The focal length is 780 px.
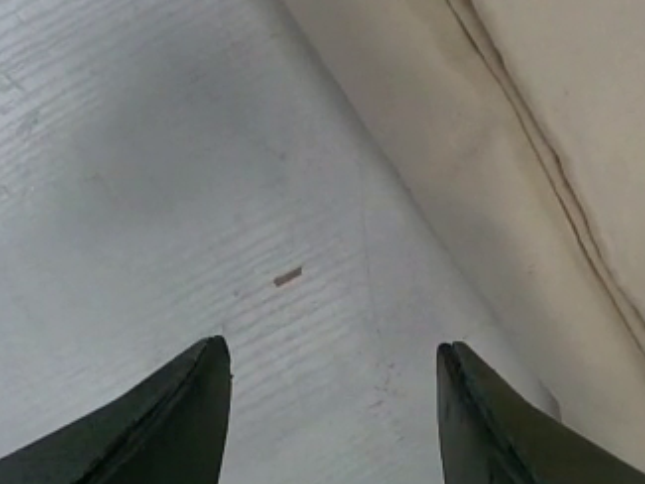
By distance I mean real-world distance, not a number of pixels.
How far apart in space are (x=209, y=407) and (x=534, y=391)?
193 millimetres

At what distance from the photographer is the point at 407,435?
0.29 m

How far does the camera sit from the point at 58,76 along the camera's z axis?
0.770 ft

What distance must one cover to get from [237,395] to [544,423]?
181 mm

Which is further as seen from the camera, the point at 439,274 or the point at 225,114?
the point at 439,274

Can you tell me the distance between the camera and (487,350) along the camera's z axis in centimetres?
28.7

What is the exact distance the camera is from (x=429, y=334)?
0.919ft

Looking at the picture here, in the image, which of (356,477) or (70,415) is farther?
(356,477)

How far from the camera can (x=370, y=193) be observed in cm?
26.4

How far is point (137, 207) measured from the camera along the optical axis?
0.812 ft

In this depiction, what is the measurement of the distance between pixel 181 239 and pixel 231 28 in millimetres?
67

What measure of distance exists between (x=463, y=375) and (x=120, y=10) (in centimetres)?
16.7

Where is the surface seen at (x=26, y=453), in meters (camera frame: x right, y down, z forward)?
(-0.034, 0.025, 0.091)

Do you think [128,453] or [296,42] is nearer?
[128,453]

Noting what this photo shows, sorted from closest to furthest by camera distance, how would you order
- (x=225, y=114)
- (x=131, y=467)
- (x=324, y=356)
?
(x=131, y=467), (x=225, y=114), (x=324, y=356)

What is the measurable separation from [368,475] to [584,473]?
214 mm

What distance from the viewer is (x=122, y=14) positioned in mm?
235

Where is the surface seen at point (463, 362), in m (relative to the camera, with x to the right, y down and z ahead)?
(0.023, 0.020, 0.127)

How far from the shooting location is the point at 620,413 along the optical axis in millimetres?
246

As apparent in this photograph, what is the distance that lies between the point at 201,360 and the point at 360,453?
168mm

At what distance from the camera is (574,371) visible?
250mm

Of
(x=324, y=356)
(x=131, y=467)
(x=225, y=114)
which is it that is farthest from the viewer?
(x=324, y=356)

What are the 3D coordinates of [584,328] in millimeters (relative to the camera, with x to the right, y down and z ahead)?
(84, 28, 245)
